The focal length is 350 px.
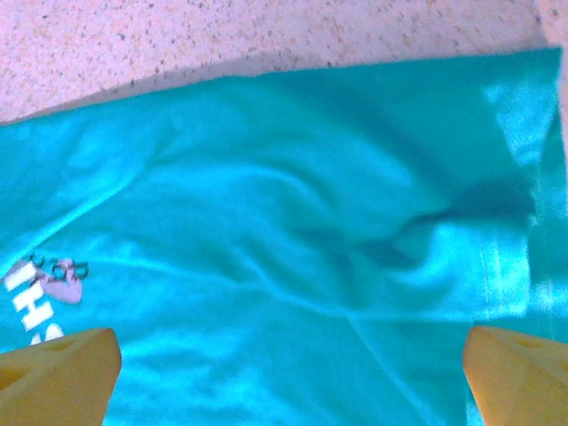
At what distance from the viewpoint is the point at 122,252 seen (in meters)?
0.230

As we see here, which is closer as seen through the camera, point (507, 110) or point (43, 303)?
point (507, 110)

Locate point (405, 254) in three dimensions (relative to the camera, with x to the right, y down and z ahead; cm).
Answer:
(6.3, 2.0, 18.2)

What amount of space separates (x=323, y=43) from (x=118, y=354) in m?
0.179

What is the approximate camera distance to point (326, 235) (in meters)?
0.192

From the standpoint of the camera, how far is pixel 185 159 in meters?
0.210

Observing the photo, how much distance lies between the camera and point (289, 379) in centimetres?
20.0

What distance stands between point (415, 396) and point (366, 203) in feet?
0.349

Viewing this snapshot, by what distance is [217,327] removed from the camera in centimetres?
21.1

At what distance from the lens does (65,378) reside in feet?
0.240

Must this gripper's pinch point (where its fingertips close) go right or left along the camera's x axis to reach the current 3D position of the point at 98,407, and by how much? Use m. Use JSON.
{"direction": "left", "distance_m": 0.048}

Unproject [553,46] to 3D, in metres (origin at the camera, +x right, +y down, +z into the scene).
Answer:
(0.124, -0.079, 0.160)

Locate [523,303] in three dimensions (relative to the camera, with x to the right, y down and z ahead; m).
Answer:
(0.115, 0.042, 0.166)

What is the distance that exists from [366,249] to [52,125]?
8.76 inches

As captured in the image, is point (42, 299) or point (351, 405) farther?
point (42, 299)

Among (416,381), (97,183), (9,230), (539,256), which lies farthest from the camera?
(9,230)

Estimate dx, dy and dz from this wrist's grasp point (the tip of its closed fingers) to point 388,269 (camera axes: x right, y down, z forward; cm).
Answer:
(5.3, -0.6, 9.2)

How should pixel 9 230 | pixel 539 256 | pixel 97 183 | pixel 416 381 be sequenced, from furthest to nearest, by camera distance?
pixel 9 230, pixel 97 183, pixel 416 381, pixel 539 256

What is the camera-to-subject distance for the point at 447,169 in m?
0.174

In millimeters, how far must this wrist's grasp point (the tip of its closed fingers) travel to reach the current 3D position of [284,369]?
120

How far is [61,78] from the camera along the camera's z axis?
24.6 centimetres

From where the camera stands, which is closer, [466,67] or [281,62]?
[466,67]

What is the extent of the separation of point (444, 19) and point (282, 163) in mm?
110

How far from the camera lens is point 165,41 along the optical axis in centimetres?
22.1

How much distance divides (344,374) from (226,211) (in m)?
0.114

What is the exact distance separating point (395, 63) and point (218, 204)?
0.124 meters

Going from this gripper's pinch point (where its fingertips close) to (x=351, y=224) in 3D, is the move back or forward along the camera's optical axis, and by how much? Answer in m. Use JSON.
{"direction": "forward", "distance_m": 0.096}
